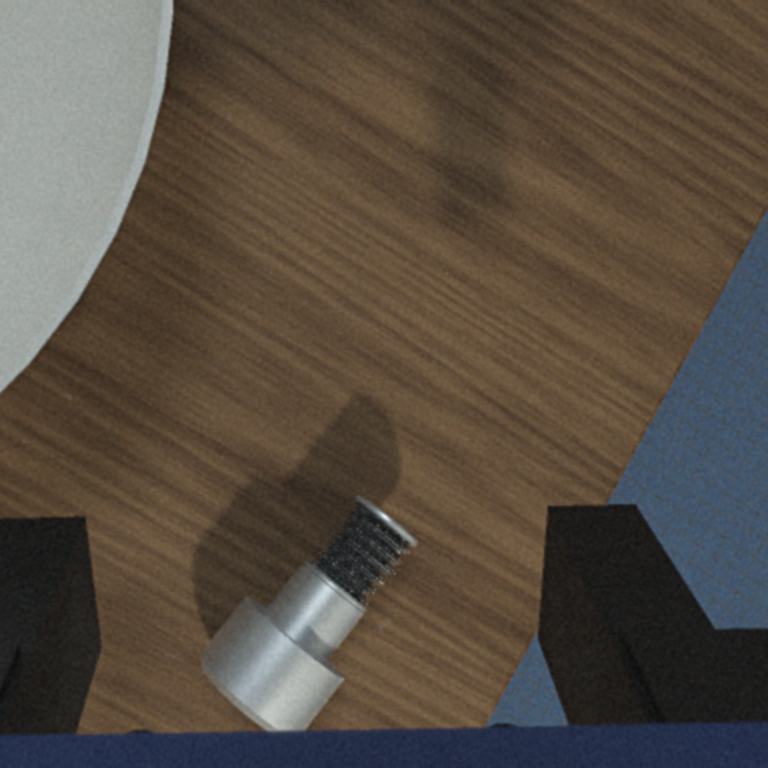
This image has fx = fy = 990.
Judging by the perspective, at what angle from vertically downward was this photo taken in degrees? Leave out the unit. 15
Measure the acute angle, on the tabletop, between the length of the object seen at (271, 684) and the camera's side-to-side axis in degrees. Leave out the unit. 51
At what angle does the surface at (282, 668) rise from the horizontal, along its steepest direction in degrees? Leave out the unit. 8
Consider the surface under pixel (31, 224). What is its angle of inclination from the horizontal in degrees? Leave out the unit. 58
